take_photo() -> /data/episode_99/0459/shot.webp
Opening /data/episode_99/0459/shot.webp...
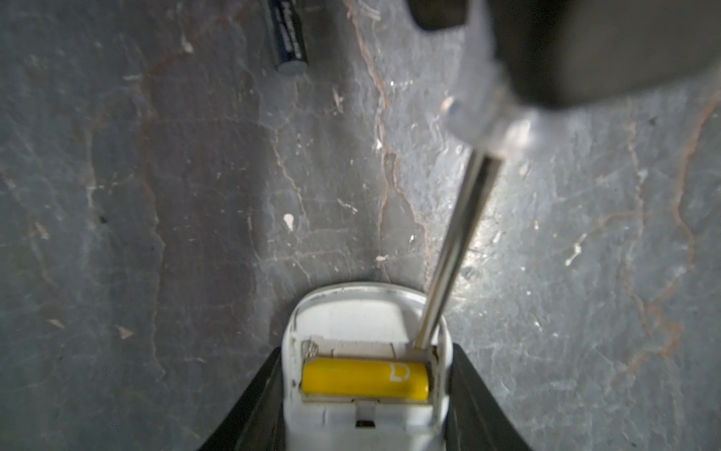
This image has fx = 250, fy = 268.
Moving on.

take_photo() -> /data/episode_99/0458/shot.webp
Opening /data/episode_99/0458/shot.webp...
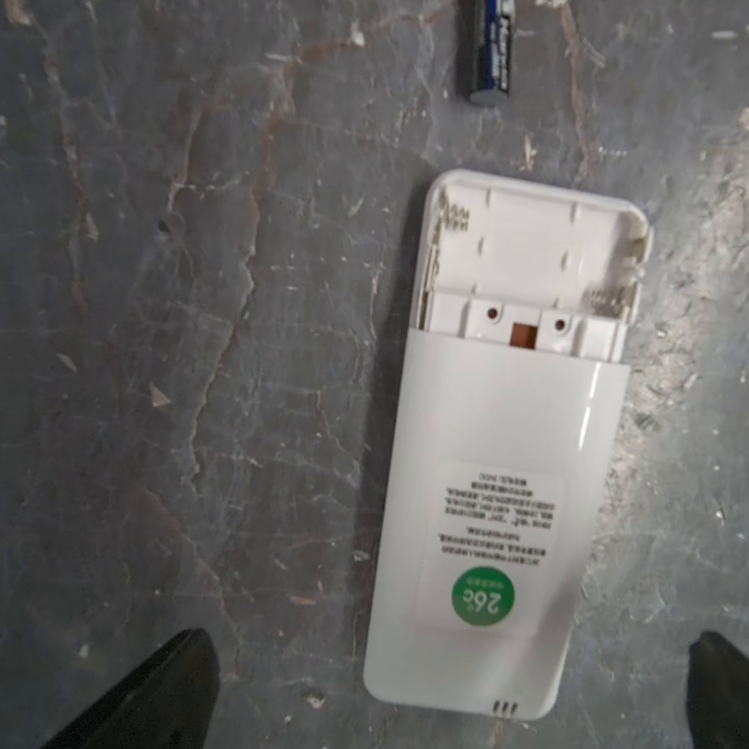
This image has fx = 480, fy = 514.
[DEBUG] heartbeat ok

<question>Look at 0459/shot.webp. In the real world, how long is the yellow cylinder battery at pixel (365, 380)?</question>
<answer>approx. 41 millimetres</answer>
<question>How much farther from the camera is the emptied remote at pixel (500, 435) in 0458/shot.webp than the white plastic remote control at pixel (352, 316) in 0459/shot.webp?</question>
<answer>34 millimetres</answer>
